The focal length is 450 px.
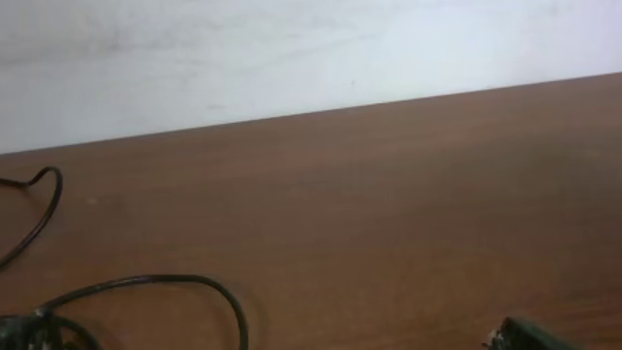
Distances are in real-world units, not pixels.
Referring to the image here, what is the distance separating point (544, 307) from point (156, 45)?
1.650 feet

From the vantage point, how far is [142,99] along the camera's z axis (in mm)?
596

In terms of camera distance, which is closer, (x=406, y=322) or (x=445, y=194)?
(x=406, y=322)

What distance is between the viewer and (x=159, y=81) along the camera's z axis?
1.927ft

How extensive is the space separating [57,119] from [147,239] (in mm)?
301

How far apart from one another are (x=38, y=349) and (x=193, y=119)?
1.829 ft

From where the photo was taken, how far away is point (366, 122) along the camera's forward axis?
0.585m

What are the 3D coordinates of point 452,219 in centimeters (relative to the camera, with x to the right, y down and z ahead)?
(12.1, 3.9, 39.7)

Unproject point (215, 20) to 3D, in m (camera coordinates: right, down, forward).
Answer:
(-0.120, -0.193, 0.559)

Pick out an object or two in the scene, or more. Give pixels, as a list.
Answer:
- cables (240, 335)

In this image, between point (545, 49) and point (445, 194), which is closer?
point (445, 194)

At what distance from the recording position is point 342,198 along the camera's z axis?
0.439 meters

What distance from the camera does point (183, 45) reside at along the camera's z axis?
56.8cm

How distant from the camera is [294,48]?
1.929ft

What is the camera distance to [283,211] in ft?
1.402

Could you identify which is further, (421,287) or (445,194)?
(445,194)

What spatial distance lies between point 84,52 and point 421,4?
0.432 metres

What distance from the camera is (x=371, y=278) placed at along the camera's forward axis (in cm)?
34.4
